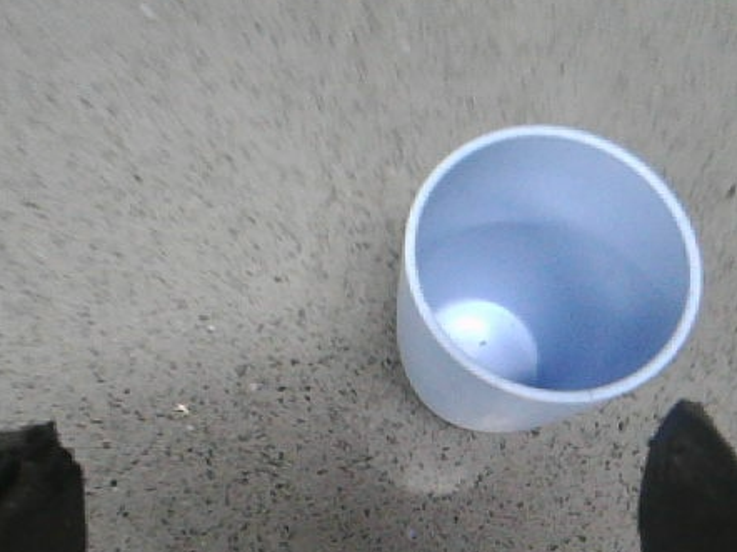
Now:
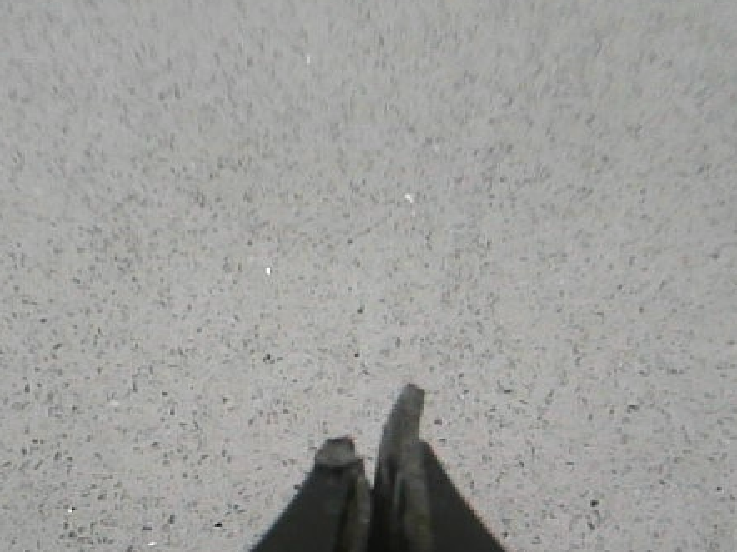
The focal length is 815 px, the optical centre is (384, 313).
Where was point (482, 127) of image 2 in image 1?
[267, 285]
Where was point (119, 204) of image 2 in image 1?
out of view
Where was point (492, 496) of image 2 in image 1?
out of view
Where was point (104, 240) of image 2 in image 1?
out of view
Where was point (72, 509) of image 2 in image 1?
out of view
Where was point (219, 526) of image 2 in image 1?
out of view
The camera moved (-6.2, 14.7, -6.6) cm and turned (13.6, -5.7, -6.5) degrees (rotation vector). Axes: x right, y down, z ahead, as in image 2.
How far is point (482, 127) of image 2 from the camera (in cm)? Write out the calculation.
Match in image 1: (267, 285)
Lens distortion: small
With the camera's turn undone = (267, 285) rotated by (-13.6, 5.7, 6.5) degrees = (341, 471)
Disparity in y = 471 − 127 = 344 px
Pixels from centre = 471 − 313 = 158 px
Depth = (focal length × move down − pixels from centre × move ahead) / disparity = (815 × 14.7 − 158 × (-6.6)) / 344 = (11980.5 − (-1042.8)) / 344 = 13023.3 / 344 = 37.9 cm
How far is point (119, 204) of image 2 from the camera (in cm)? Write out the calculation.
Match in image 1: out of view, so can't triangulate
Depth by eye ≈ 34.7 cm
